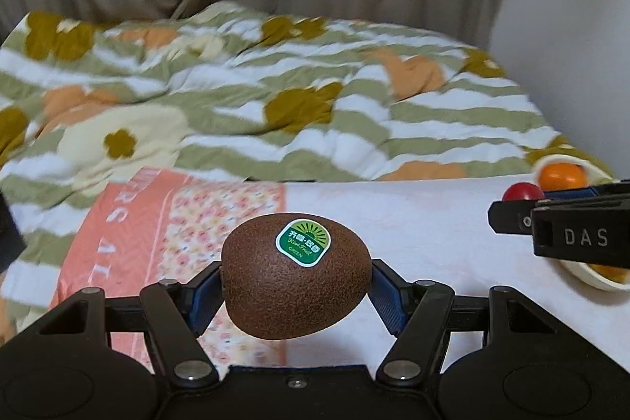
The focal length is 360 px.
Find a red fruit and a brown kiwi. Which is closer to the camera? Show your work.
Red fruit: pixel (521, 189), depth ≈ 17.6 cm
Brown kiwi: pixel (276, 297), depth ≈ 12.0 cm
Compare the depths: 12.0 < 17.6
Answer: brown kiwi
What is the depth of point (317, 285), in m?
0.121
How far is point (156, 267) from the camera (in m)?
0.277
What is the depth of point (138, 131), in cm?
65.2
